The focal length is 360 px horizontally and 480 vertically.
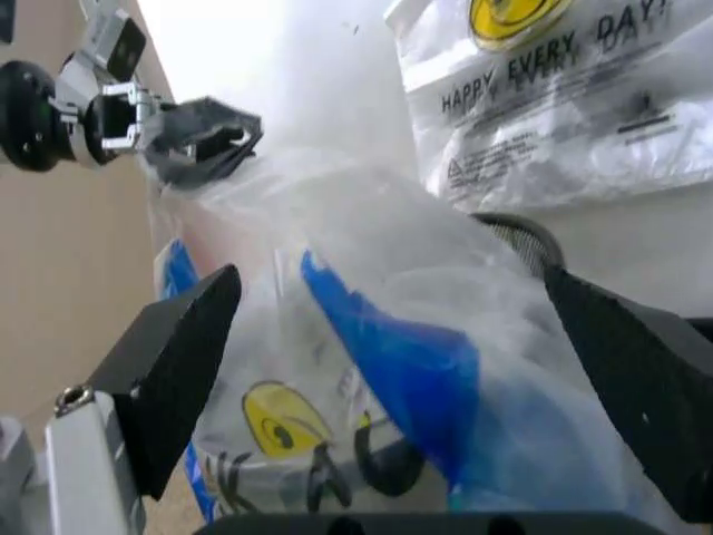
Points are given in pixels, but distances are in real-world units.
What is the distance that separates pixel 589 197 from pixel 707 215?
0.428ft

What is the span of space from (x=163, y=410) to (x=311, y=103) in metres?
0.606

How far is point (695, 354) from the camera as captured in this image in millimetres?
72

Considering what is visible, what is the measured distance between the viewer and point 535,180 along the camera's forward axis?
0.393m

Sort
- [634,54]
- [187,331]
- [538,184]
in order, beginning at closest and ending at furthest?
[187,331] → [634,54] → [538,184]

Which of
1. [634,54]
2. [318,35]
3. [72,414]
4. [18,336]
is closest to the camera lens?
[72,414]

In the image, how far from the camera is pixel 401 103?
532 mm

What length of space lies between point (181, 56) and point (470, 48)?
0.661 meters

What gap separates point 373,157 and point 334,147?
8.2 cm

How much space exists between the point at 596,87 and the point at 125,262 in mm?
2037

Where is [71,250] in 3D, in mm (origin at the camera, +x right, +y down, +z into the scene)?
(-1310, -59, 1668)

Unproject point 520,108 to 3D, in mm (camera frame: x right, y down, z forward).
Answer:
(181, -127, 384)

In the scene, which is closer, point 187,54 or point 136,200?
point 187,54

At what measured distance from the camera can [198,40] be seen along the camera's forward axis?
0.742 metres

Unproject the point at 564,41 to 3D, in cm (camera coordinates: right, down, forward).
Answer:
(20.5, -16.3, 34.4)

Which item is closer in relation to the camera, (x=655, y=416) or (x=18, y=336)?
(x=655, y=416)

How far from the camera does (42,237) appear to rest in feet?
5.244

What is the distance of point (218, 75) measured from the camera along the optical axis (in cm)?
74.7

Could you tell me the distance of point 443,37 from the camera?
42.1 cm

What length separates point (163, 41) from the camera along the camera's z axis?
806mm

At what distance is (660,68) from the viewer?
31.2 cm

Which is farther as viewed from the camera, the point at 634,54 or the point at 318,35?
the point at 318,35

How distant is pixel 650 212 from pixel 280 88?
1.886 ft
